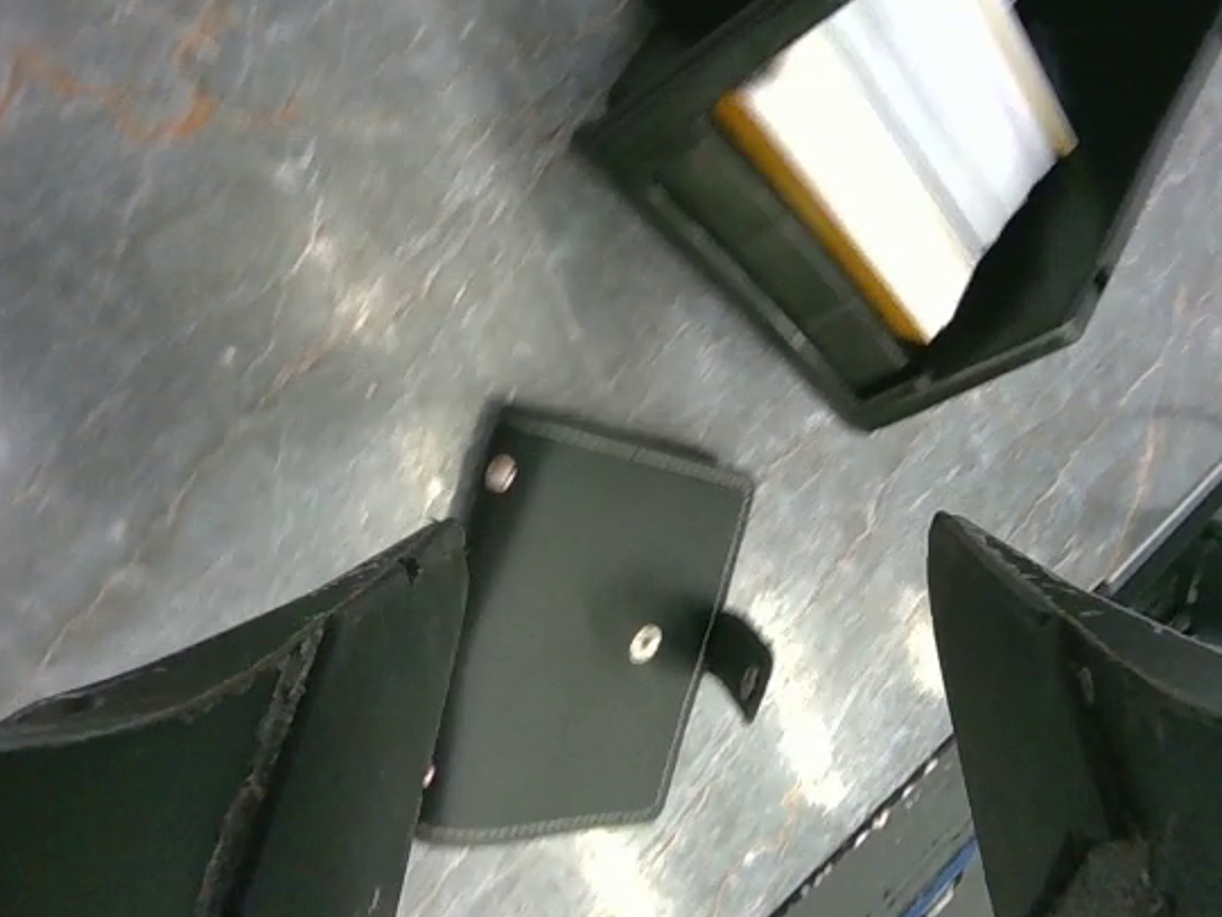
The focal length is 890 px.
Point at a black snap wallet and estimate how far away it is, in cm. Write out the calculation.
Pixel: (606, 534)
Opposite edges: (582, 827), (645, 439)
Size in the image = sqrt((645 - 582)^2 + (827 - 439)^2) = 393 px
Actual size ≈ 10.5 cm
Depth = focal length * actual size / size in the image = 890 * 10.5 / 393 = 23.8 cm
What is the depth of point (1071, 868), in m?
0.092
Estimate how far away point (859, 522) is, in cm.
30.9
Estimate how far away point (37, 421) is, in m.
0.160
